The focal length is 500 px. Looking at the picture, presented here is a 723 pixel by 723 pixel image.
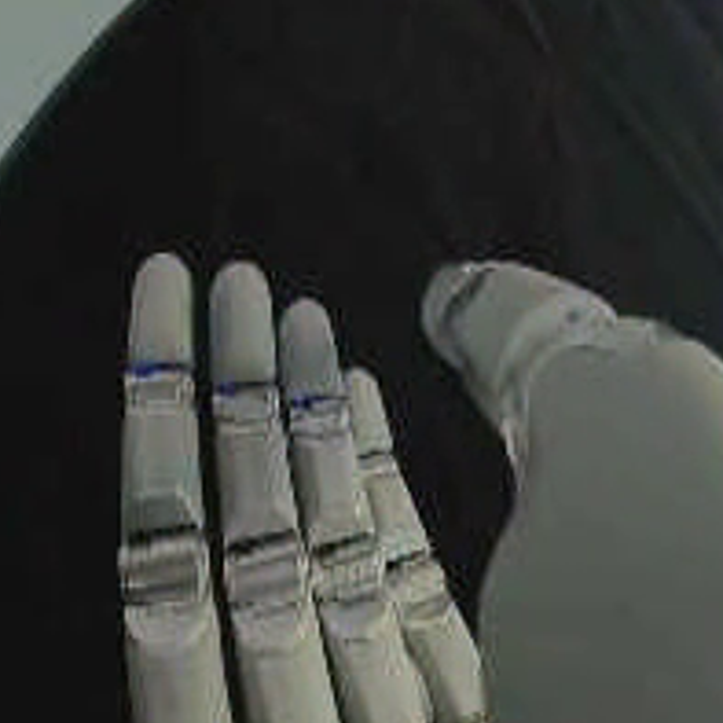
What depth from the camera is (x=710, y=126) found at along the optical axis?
3.315 ft

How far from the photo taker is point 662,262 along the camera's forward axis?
2.787 ft

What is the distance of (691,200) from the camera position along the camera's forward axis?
3.040ft

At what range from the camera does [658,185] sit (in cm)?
88.4

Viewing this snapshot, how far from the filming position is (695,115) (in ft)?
3.245
